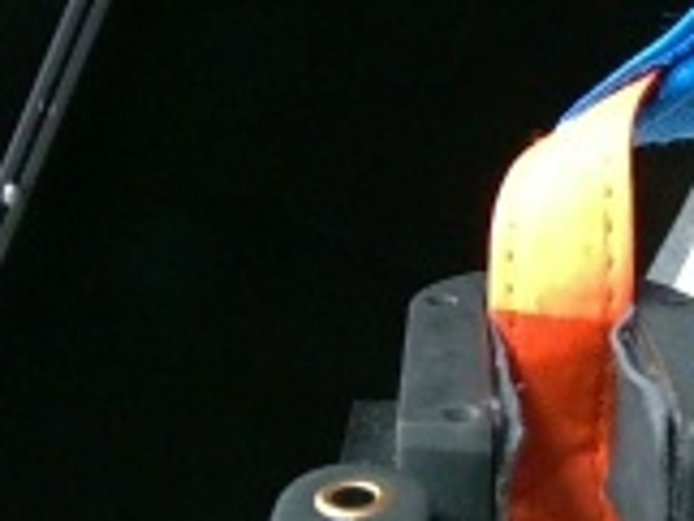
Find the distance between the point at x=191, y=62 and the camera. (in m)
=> Approximately 1.112 meters.
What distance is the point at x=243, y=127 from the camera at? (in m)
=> Approximately 1.148 meters.
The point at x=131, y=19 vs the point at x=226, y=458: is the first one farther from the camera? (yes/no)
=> No.
